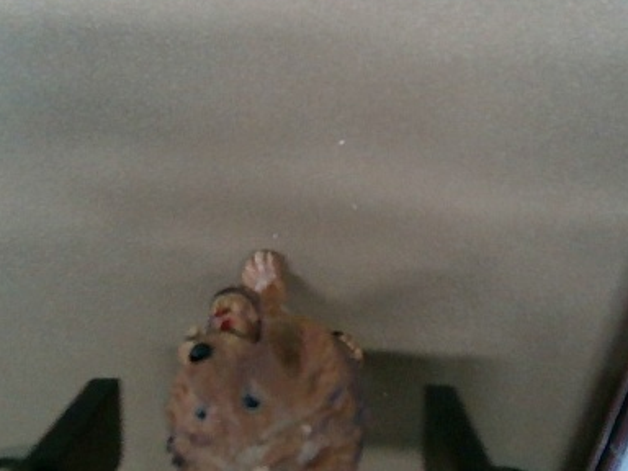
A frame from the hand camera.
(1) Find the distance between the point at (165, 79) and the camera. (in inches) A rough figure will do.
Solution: It's about 6 inches away.
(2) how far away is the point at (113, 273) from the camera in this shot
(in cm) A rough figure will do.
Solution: Approximately 16 centimeters.
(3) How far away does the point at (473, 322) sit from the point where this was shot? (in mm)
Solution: About 155 millimeters.
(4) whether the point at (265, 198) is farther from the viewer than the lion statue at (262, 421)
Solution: Yes.
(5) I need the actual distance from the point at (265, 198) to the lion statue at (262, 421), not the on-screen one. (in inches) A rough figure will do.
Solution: My estimate is 3 inches.
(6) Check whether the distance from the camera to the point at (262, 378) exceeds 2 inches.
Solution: Yes.
